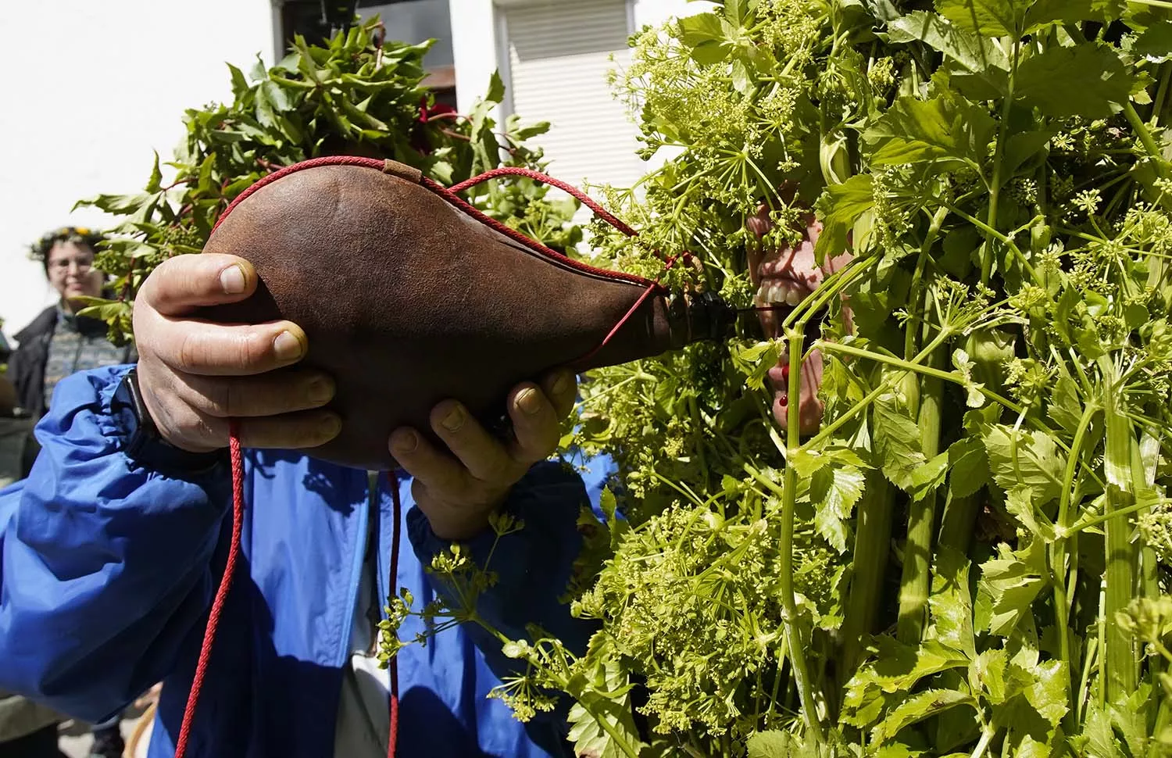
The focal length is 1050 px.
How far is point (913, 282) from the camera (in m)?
0.473
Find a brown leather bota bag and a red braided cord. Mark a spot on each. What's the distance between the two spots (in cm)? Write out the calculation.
Brown leather bota bag: pixel (429, 298), depth ≈ 52.5 cm
Red braided cord: pixel (550, 183), depth ≈ 60.0 cm
Difference in the image plane ≈ 9.2 cm
Depth difference = 60.0 − 52.5 = 7.5 cm
Total distance = √(difference in the image plane² + depth difference²) = √(9.2² + 7.5²) = 11.9 cm
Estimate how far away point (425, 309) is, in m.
0.525
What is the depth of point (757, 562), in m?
0.503
